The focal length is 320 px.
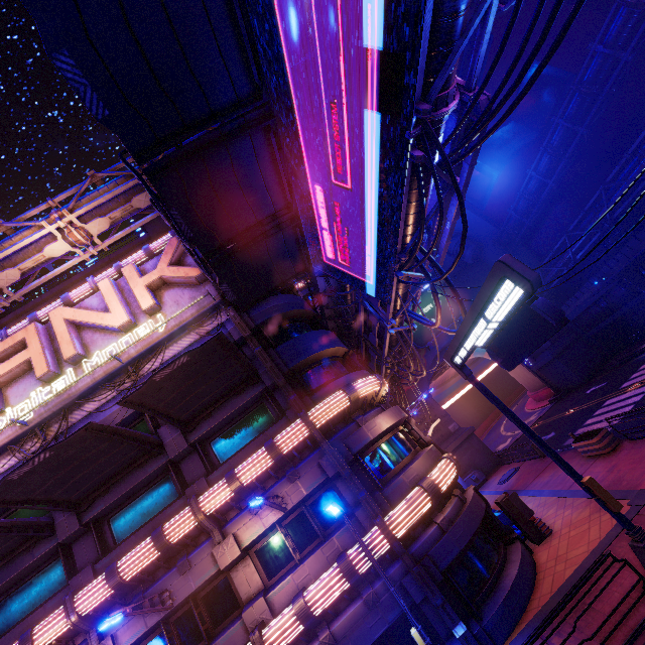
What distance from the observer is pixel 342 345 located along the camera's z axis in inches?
691

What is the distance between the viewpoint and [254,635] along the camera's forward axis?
10172 mm

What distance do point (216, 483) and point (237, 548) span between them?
2496 millimetres

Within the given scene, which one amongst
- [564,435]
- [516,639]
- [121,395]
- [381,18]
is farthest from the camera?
[564,435]

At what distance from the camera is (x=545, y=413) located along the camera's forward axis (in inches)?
1393

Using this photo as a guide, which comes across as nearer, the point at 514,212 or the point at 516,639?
the point at 516,639

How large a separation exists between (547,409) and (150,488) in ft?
129

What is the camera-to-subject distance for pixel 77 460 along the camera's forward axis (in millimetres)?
11508

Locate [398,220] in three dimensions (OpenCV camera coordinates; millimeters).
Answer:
(2345, -3152, 9938)

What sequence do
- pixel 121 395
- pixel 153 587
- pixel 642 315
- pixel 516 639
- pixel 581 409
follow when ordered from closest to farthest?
pixel 516 639
pixel 153 587
pixel 121 395
pixel 581 409
pixel 642 315

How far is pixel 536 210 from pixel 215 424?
3747 cm

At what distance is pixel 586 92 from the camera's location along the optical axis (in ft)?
79.7

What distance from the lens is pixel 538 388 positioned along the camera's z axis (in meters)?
42.5

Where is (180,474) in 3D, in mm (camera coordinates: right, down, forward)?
(-6157, 6595, 14023)

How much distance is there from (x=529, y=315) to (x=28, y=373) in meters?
20.5

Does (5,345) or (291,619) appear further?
(5,345)

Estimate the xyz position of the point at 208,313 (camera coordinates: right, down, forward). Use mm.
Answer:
(-5814, -435, 16391)

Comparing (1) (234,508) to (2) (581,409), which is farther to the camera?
(2) (581,409)

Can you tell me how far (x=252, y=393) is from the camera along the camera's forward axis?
1473 cm

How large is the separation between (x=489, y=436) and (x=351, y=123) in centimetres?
5784

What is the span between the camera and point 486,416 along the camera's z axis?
67.2 metres

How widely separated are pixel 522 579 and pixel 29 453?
20.6 m

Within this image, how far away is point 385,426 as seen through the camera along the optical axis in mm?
13961
